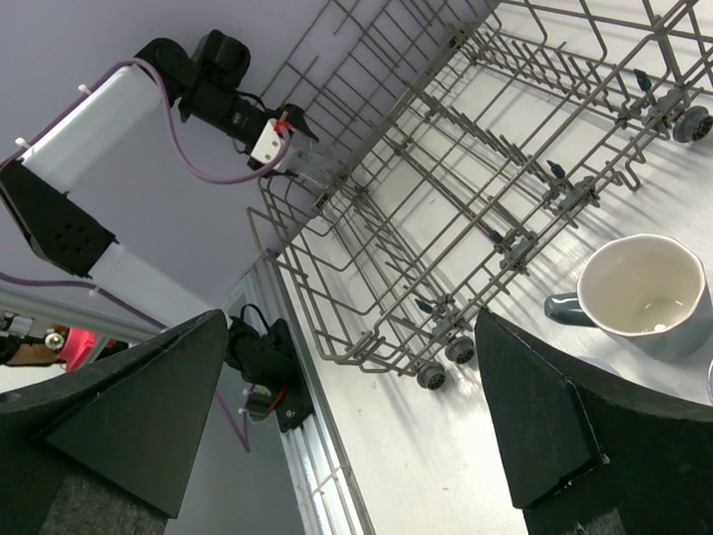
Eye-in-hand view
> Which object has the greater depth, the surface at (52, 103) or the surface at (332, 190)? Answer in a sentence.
Of the surface at (52, 103) and the surface at (332, 190), the camera is farther from the surface at (332, 190).
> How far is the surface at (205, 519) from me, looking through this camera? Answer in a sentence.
The range from the camera to the surface at (205, 519) is 72.3 cm.
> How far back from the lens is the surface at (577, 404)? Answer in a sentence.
From the viewpoint of this photo, the surface at (577, 404) is 7.8 cm away.
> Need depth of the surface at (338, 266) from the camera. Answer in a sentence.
The estimated depth of the surface at (338, 266) from the camera is 74.9 cm.
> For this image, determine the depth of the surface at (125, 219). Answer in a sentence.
Seen from the camera, the surface at (125, 219) lies at a depth of 77.6 cm.
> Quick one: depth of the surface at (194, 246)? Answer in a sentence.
The range from the camera to the surface at (194, 246) is 86.0 cm.
